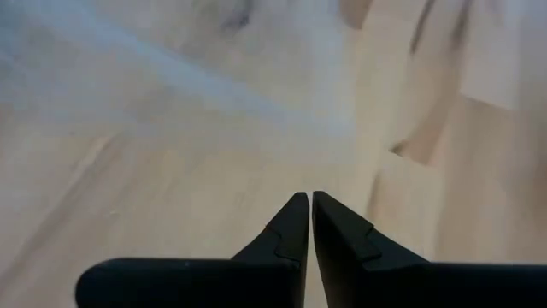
Input: What's the depth of point (174, 89) in this frame?
A) 198 mm B) 113 mm
Output: A
Input: need distance point (41, 20) to point (194, 77)
A) 136 mm B) 87 mm
Output: A
Input: Estimate the true distance between point (493, 225) and point (354, 201).
A) 11 mm B) 89 mm C) 23 mm D) 45 mm
Output: B
